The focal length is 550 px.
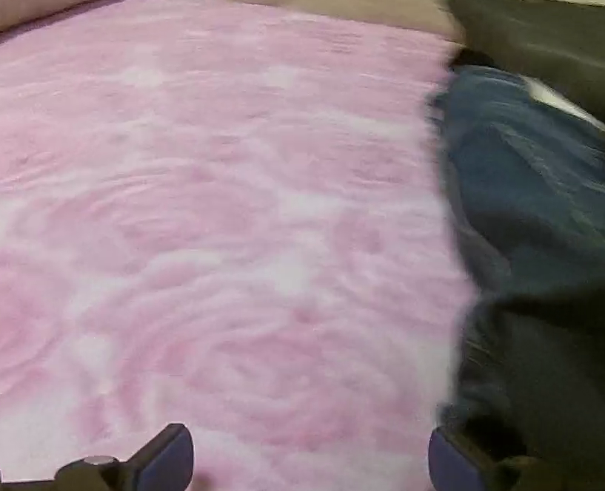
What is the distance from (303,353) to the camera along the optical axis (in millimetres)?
218

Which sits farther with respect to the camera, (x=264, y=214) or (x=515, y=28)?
(x=515, y=28)

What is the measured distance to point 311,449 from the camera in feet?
0.592

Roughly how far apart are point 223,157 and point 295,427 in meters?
0.203

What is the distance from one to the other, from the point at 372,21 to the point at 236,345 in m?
0.700

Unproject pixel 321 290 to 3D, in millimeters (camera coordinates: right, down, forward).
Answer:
(9, 21, 252)

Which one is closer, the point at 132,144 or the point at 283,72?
the point at 132,144

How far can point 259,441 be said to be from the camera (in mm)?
180

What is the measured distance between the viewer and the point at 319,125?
40.7 centimetres

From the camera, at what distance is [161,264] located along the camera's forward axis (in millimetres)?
251

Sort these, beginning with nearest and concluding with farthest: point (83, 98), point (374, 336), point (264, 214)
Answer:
1. point (374, 336)
2. point (264, 214)
3. point (83, 98)

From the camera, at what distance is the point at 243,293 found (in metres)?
0.243

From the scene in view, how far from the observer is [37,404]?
176 mm

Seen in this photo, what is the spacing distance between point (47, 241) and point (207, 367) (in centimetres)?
11.4

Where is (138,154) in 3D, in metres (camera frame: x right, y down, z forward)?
(-0.103, -0.058, 0.334)

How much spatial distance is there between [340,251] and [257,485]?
0.140m

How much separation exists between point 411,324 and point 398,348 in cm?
1.9

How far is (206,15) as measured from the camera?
66.5cm

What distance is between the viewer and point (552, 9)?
1.775ft

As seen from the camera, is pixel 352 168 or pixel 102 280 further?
pixel 352 168

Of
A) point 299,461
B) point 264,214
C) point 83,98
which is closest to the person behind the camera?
point 299,461

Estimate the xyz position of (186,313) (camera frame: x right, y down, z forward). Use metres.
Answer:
(-0.049, 0.028, 0.227)

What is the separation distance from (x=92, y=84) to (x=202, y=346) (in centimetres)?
31.3
